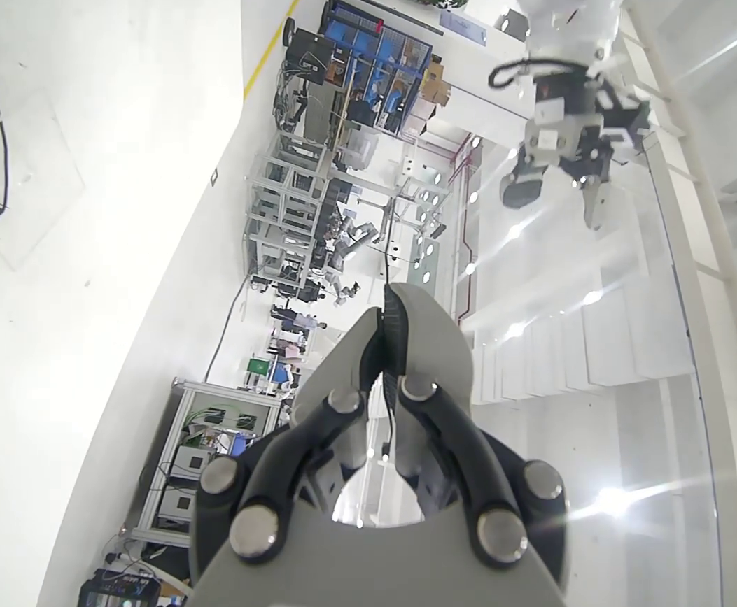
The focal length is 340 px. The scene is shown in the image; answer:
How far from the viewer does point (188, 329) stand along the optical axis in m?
3.001

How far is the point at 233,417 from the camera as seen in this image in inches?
124.21

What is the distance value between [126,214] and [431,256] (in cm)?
648.9

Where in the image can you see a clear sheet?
[50,182]

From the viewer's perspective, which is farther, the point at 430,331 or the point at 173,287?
the point at 173,287

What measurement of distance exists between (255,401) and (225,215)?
178.3 centimetres

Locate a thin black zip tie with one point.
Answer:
(390, 433)

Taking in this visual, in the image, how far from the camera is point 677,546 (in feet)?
6.038

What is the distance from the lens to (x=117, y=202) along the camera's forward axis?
0.400 m

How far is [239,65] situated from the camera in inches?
24.98

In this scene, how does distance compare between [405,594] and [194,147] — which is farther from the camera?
[194,147]

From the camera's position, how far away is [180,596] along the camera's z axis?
2.563 m

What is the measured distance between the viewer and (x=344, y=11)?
451.7cm

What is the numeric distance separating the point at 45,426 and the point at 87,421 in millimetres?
97

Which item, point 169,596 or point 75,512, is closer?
point 75,512

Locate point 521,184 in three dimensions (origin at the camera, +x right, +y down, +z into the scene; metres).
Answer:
(0.188, -0.144, 0.399)

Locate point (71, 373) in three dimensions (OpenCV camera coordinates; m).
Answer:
(-0.364, 0.086, 0.395)

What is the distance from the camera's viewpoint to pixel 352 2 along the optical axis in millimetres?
4525

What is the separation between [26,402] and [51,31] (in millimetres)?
347
